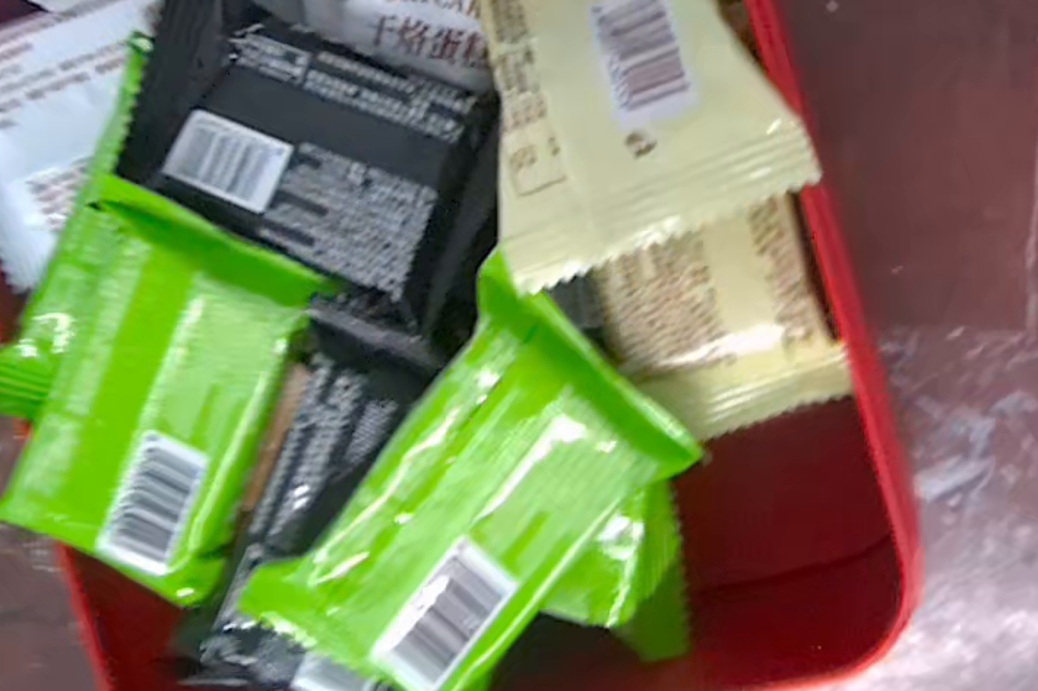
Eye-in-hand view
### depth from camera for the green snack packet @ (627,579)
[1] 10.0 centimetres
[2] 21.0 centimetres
[2] 21.0 centimetres

